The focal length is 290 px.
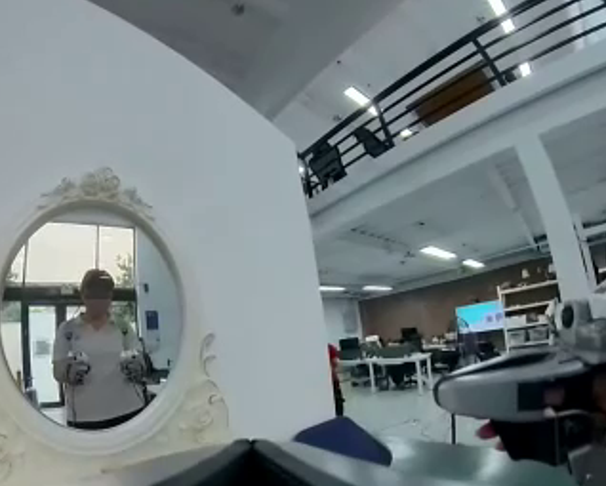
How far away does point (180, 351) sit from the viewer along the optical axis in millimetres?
639

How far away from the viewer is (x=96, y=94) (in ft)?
2.29

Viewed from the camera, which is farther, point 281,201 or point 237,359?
point 281,201

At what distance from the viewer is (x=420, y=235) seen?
14.981ft

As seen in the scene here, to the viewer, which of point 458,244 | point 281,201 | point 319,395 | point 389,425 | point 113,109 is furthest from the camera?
point 458,244

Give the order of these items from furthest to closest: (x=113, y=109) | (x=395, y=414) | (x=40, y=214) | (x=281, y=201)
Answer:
(x=395, y=414)
(x=281, y=201)
(x=113, y=109)
(x=40, y=214)

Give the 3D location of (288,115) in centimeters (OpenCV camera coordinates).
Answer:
(-21.1, -238.4, 531.9)

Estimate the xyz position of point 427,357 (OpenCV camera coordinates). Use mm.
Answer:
(2421, 2063, 5101)

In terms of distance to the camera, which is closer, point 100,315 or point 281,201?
point 100,315

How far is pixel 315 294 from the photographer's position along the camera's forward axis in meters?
1.08

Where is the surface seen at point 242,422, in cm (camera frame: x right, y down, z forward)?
(-15.3, 49.6, 68.7)

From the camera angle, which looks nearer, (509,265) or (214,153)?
(214,153)

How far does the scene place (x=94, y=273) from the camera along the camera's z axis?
0.57m

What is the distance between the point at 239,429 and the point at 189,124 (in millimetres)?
978

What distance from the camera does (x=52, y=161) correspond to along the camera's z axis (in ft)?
1.80

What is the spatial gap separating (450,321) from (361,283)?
2.17 m

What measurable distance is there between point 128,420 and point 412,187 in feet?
9.52

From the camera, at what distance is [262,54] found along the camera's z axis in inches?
165.43

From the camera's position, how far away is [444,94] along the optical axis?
2.89 meters

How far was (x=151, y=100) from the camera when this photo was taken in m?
0.84

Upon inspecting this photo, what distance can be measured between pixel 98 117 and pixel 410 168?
2.74m

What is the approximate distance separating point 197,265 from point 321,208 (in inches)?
114.10

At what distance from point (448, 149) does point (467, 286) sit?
4473 millimetres
